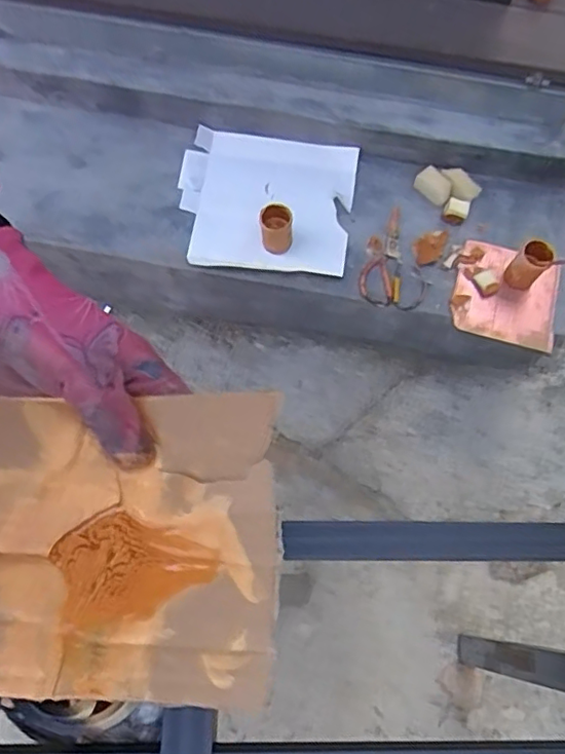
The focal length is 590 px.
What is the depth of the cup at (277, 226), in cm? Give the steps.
Opposite edges: (276, 203), (275, 255)
True size ≈ 9.0 cm
Apparent size = √((276 - 275)² + (255 - 203)²) = 52 px
Distance = focal length × true size / apparent size = 590 × 9.0 / 52 = 102.1 cm
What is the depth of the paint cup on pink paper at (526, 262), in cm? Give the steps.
Opposite edges: (506, 285), (549, 244)
True size ≈ 10.3 cm
Apparent size = √((549 - 506)² + (285 - 244)²) = 59 px
Distance = focal length × true size / apparent size = 590 × 10.3 / 59 = 103.0 cm
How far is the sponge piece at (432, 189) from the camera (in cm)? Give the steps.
Opposite edges: (418, 172), (448, 198)
True size ≈ 7.4 cm
Apparent size = √((448 - 418)² + (198 - 172)²) = 40 px
Distance = focal length × true size / apparent size = 590 × 7.4 / 40 = 109.2 cm
